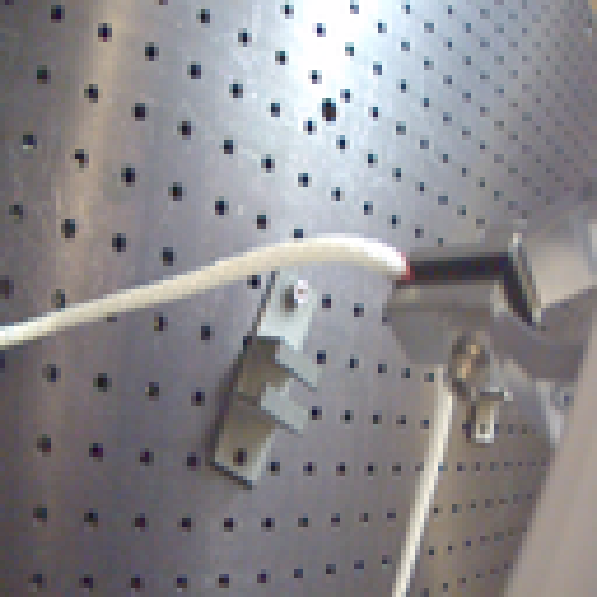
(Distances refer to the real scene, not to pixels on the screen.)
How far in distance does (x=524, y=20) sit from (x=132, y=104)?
411 millimetres

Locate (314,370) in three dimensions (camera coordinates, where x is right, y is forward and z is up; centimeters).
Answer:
(0.6, 24.7, -2.6)

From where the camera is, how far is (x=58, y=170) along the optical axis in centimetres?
19.8

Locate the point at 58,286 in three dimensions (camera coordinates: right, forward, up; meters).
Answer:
(-0.108, 0.199, 0.005)

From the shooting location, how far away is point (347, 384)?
0.297 metres

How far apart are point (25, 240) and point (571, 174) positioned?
53.5 cm

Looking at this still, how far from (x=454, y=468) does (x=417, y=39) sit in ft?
0.813

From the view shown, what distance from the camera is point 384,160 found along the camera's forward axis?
316 millimetres

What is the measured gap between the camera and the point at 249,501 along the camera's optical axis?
256mm

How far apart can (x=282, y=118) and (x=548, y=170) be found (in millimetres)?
329

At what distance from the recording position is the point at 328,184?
0.288 metres

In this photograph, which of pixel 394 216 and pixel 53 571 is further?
pixel 394 216

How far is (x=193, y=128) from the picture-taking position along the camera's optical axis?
0.237 m

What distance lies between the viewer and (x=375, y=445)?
31.1 cm

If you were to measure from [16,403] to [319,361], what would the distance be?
17.1 cm

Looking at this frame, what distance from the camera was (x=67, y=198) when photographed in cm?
20.1

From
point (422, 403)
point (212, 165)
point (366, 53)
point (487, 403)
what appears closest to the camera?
point (212, 165)

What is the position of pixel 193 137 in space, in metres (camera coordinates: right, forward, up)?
(-0.055, 0.237, 0.062)

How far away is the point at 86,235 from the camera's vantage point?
20.6cm

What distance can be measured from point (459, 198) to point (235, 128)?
0.632 ft

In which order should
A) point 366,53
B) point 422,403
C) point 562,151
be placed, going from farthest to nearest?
1. point 562,151
2. point 422,403
3. point 366,53

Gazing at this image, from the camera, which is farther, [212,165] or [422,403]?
[422,403]

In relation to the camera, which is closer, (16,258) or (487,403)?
(16,258)
